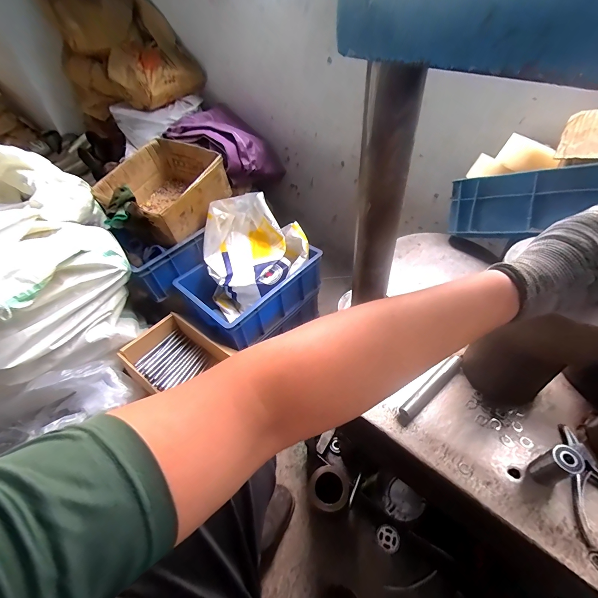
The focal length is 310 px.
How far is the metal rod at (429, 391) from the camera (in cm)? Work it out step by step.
Endpoints: (398, 421), (462, 357)
True span ≈ 14.4 cm
Span in pixels = √((462 − 398)² + (421 − 357)²) = 91 px
Distance from the camera = focal length × true span ÷ span in pixels = 310 × 14.4 ÷ 91 = 49.1 cm
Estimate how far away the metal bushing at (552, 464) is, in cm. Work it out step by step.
Endpoints: (533, 481), (579, 452)
True span ≈ 6.7 cm
Span in pixels = √((579 − 533)² + (481 − 452)²) = 54 px
Distance from the camera = focal length × true span ÷ span in pixels = 310 × 6.7 ÷ 54 = 38.5 cm
